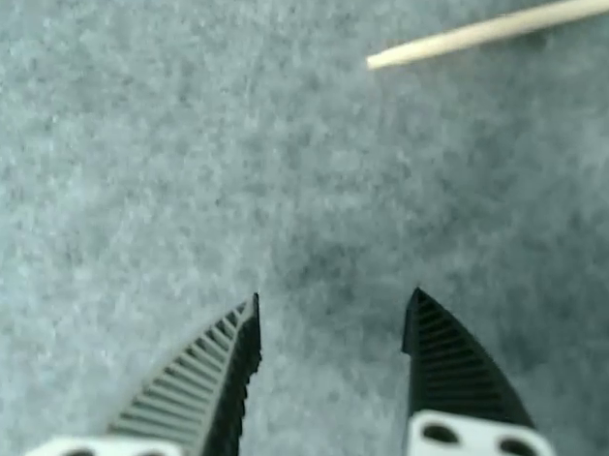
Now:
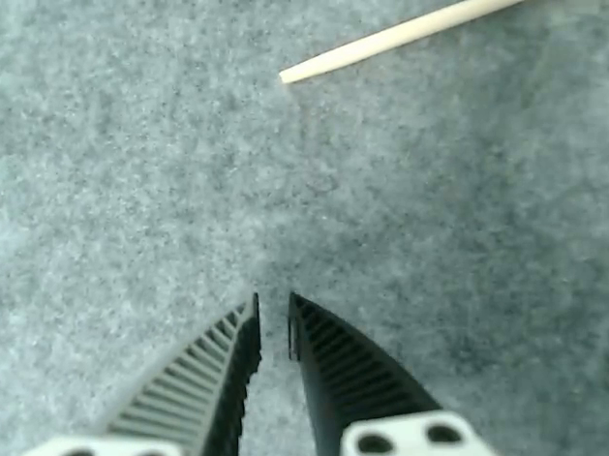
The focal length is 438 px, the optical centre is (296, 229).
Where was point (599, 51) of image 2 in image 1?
out of view
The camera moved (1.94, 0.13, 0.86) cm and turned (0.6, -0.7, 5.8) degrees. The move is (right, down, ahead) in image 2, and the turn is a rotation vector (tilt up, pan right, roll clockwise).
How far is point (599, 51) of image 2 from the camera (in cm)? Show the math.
Same point in image 1: out of view, so can't triangulate
Depth ≈ 12.7 cm
